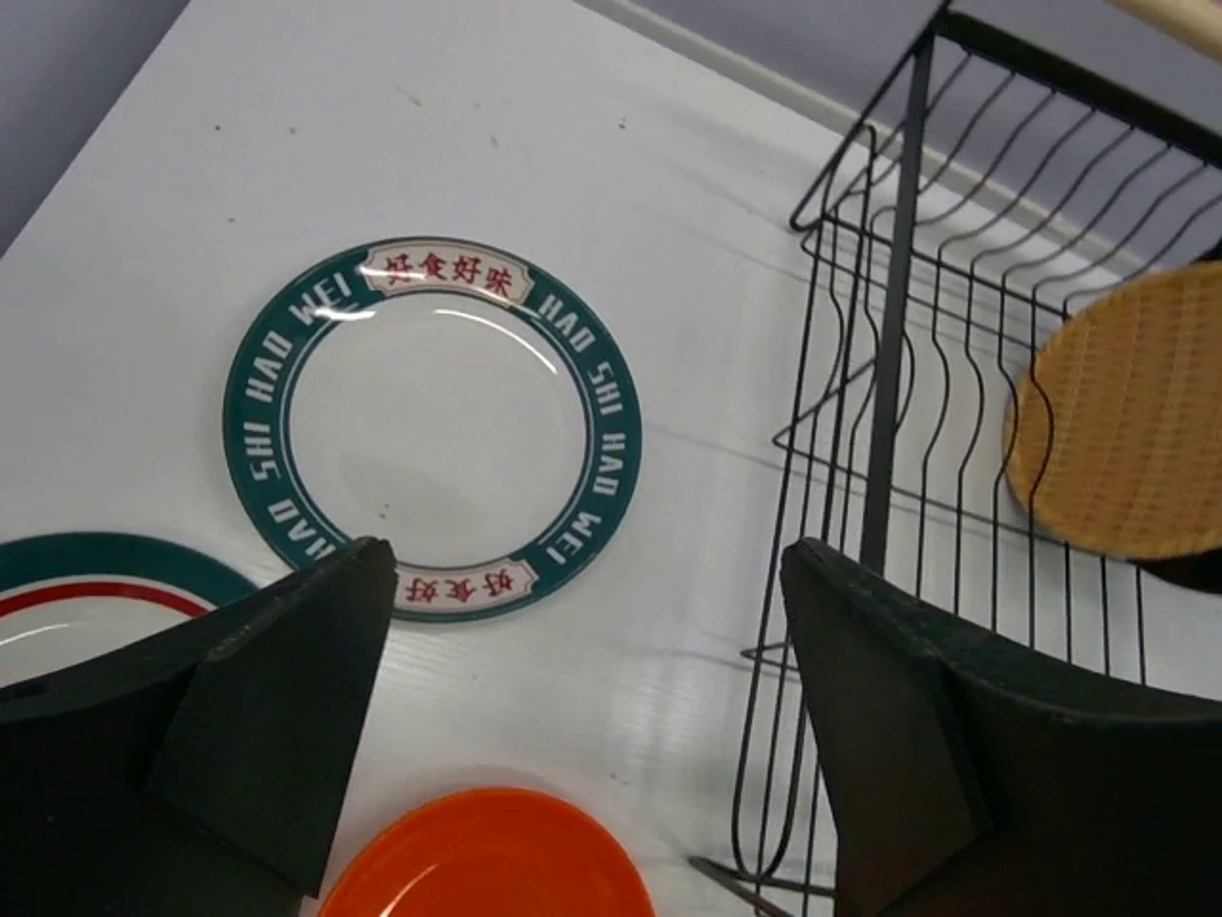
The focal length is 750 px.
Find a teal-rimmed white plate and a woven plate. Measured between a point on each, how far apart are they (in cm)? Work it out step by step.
Teal-rimmed white plate: pixel (430, 400), depth: about 38.4 cm
Woven plate: pixel (1117, 405), depth: about 44.0 cm
Offset across the image: about 39.4 cm
Depth offset = 44.0 - 38.4 = 5.6 cm
Straight-line distance = sqrt(offset across the image^2 + depth offset^2) = sqrt(39.4^2 + 5.6^2) = 39.8 cm
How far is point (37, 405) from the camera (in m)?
0.332
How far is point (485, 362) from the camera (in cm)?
39.9
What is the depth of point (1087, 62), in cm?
47.0
